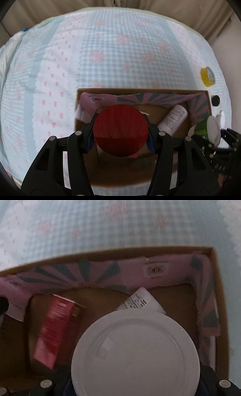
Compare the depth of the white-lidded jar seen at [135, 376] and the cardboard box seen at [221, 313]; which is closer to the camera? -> white-lidded jar
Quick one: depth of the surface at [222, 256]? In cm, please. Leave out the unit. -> 21.4
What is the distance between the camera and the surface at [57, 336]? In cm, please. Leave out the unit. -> 20.6
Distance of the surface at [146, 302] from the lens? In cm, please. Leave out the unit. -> 18.3
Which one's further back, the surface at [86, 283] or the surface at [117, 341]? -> surface at [86, 283]
